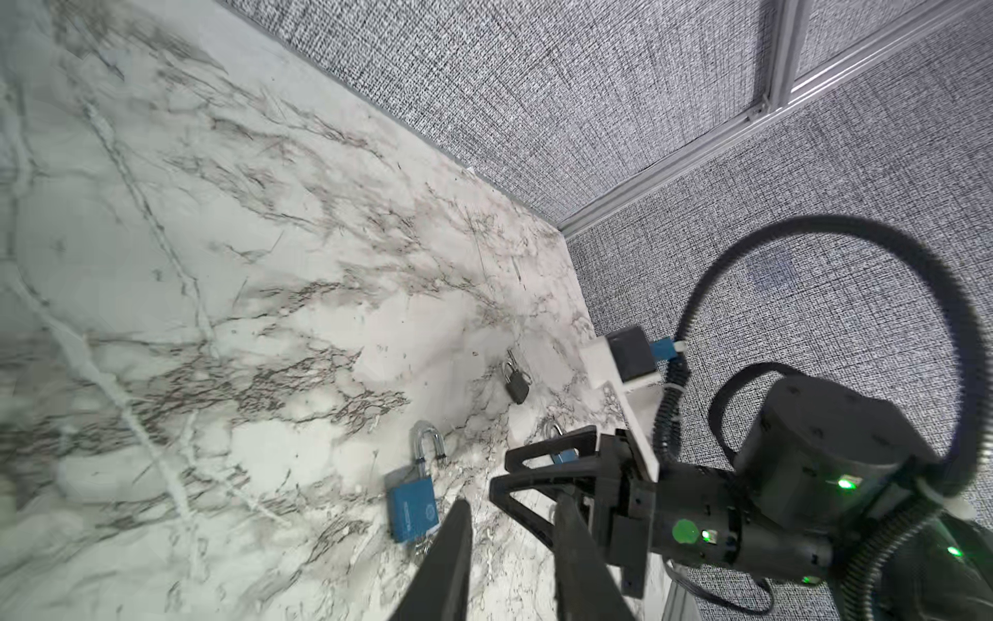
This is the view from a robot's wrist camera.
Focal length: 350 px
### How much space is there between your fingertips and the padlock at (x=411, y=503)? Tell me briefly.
7.4 inches in a straight line.

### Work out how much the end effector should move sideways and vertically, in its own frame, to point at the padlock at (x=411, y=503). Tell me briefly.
Move 2.8 inches left and 5.4 inches down.

